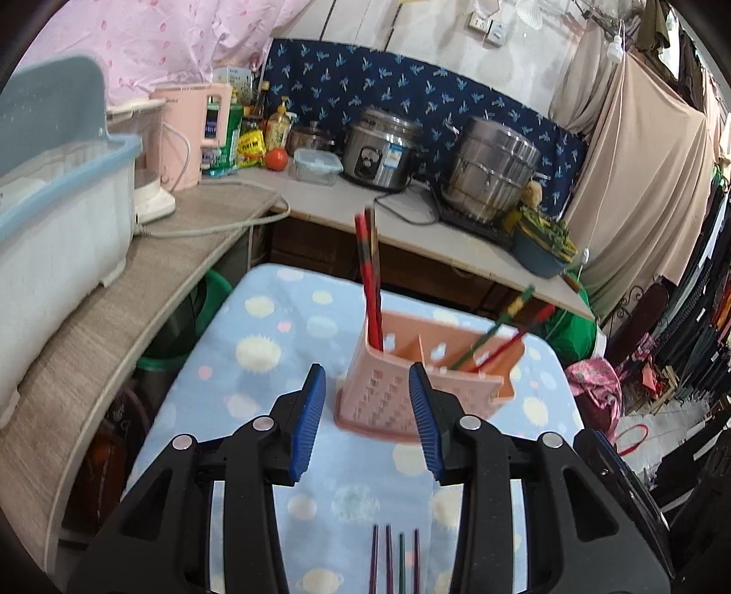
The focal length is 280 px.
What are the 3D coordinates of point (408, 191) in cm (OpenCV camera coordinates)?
(16.4, -40.7, 102.8)

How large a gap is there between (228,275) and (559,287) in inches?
41.69

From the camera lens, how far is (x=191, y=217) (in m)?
0.43

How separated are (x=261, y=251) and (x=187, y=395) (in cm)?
60.5

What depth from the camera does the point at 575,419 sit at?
39.4 centimetres

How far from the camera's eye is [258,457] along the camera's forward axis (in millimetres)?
63

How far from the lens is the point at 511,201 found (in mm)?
795

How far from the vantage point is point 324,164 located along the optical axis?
758 millimetres

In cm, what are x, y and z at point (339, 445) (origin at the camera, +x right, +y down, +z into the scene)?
(-3.0, 17.0, 28.8)

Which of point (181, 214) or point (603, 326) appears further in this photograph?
point (603, 326)

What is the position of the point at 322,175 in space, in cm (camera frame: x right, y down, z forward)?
(-12.9, -35.8, 77.4)

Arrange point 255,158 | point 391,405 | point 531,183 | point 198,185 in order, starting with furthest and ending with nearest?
point 531,183 > point 255,158 > point 198,185 > point 391,405

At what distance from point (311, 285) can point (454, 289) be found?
20.37 inches

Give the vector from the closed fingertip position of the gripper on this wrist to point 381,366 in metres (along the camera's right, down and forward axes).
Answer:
(0.013, 0.023, 0.099)

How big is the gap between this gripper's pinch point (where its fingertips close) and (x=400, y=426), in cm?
19.9

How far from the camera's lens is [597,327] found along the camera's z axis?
3.424 ft

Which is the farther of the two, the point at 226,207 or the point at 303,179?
the point at 303,179

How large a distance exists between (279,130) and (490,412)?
1.03m

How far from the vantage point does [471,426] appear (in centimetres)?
7.4

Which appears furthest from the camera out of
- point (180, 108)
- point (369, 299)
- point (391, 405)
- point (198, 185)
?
point (198, 185)

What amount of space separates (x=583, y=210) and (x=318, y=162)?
109.7cm

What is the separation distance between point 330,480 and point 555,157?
4.376 ft

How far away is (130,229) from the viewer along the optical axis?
262 mm

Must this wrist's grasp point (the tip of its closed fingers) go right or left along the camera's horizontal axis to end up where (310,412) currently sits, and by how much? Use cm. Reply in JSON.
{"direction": "left", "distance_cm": 2.0}

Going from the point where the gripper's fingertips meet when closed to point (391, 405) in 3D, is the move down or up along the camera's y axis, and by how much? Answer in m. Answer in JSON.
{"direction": "down", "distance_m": 0.073}

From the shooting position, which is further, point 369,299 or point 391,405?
point 391,405

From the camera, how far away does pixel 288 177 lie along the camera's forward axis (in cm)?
77.9
